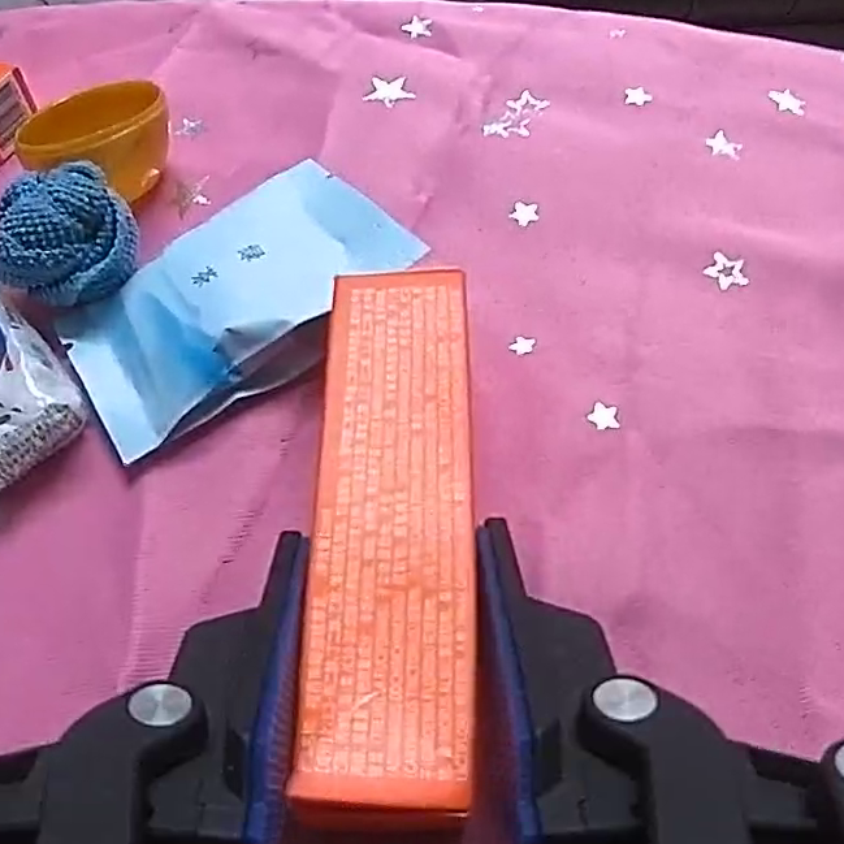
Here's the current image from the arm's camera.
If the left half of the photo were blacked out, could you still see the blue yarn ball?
No.
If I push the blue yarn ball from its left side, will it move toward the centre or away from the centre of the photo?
Toward the centre.
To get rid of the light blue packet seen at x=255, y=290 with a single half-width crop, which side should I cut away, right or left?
Left.
